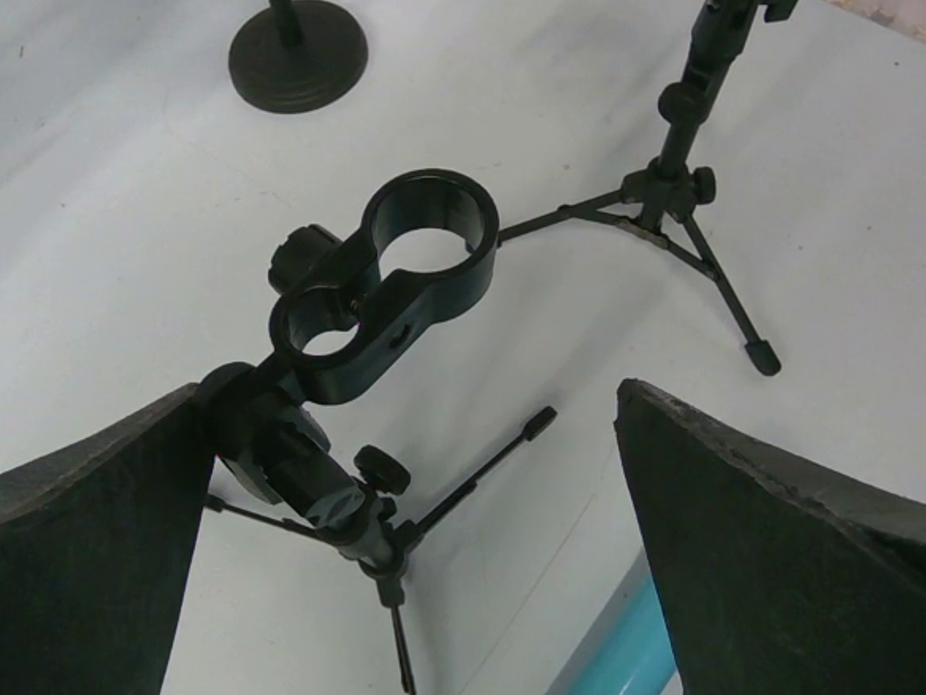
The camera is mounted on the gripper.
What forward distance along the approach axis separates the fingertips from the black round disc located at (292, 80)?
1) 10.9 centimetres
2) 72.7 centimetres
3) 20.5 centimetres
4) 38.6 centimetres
4)
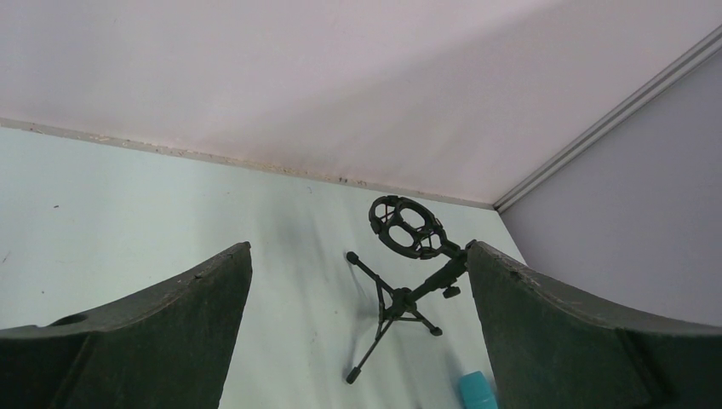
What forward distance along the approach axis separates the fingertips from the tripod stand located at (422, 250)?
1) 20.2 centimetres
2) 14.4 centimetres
2)
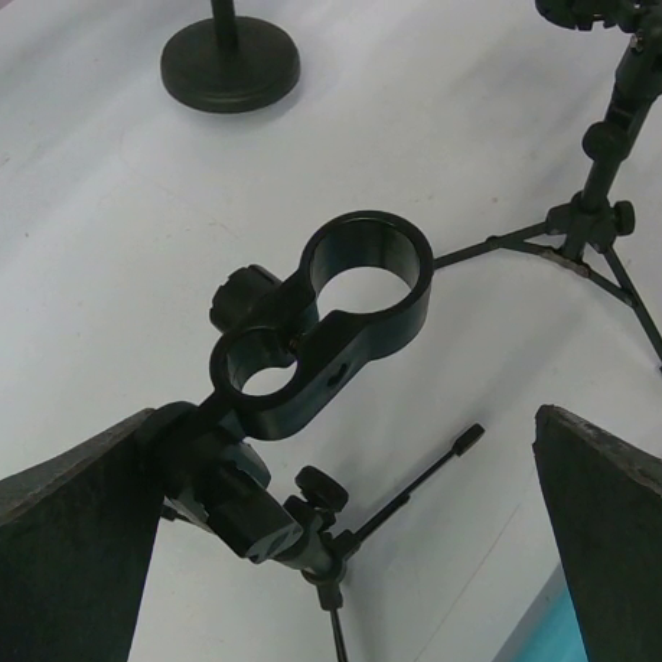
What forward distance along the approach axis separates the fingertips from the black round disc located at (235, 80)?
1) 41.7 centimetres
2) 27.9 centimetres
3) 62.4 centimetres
1)
